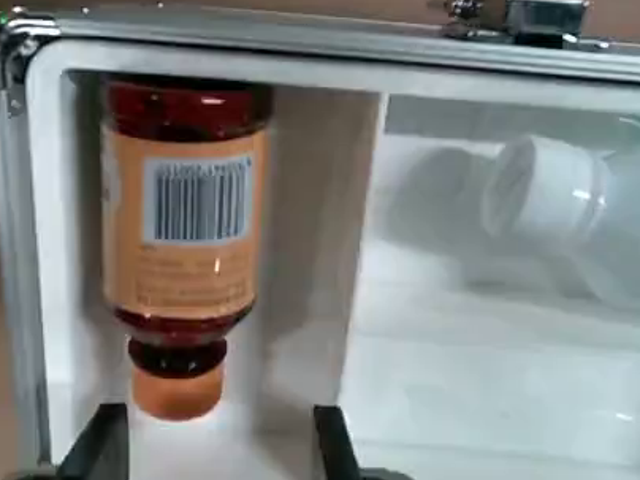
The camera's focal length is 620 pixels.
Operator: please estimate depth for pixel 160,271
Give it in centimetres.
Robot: Roughly 15.5 cm.
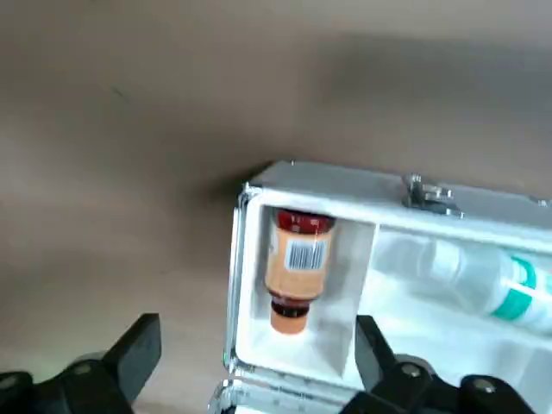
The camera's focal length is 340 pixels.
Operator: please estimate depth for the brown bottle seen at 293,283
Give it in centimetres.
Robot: Roughly 23.2 cm.
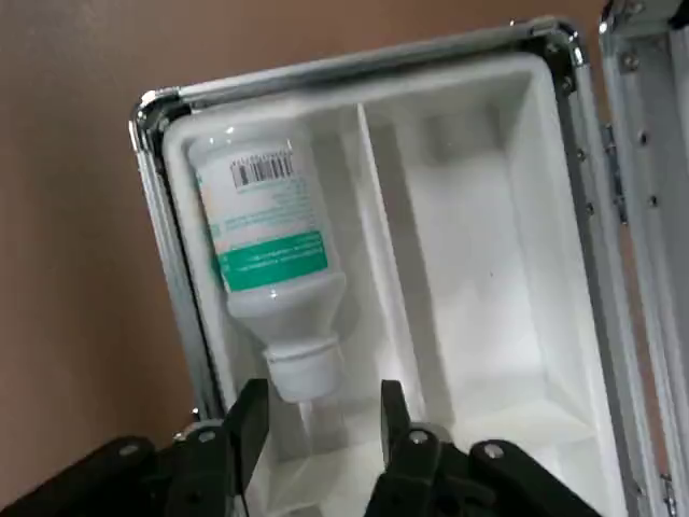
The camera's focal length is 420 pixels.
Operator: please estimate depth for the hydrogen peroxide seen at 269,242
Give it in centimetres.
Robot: Roughly 14.1 cm.
